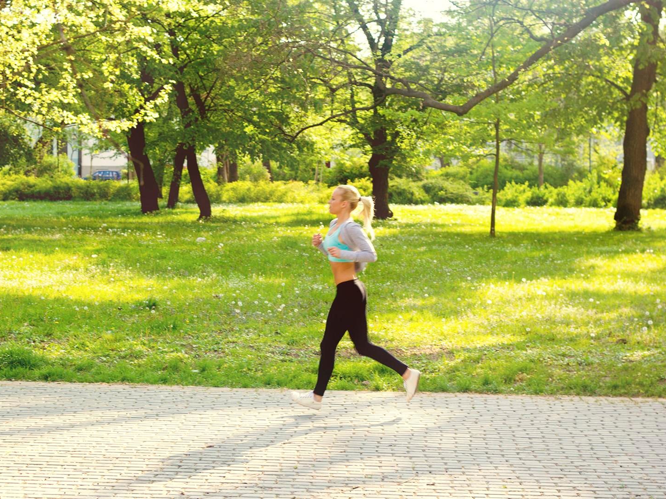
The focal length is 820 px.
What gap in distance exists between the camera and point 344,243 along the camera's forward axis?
6520 millimetres

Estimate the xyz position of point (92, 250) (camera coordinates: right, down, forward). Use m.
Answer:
(-5.12, 0.02, 17.45)

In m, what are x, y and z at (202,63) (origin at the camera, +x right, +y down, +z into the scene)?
(-4.12, -5.89, 25.96)

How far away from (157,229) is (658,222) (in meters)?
18.4

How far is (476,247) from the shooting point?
20.2 m

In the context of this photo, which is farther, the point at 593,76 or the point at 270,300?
the point at 593,76

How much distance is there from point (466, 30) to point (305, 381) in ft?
63.7

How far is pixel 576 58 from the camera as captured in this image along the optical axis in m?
21.4

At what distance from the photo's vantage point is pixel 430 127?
28.3m

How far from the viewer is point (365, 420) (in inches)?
248

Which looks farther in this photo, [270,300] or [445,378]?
[270,300]

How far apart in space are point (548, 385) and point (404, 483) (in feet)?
10.2

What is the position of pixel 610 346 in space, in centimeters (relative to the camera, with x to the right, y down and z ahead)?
(313, 109, 928)

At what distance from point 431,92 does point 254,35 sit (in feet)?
19.5

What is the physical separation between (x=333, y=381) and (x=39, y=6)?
12631 mm

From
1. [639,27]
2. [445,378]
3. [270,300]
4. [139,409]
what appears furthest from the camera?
[639,27]

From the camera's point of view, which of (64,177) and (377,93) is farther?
(64,177)

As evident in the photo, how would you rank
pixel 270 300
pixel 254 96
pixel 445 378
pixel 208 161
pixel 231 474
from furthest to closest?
pixel 208 161 → pixel 254 96 → pixel 270 300 → pixel 445 378 → pixel 231 474

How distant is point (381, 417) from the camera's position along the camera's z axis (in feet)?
20.9

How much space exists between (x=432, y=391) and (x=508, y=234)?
18.0 m

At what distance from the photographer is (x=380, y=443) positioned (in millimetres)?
5674

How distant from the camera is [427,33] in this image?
2893 cm

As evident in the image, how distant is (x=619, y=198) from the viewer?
26310mm
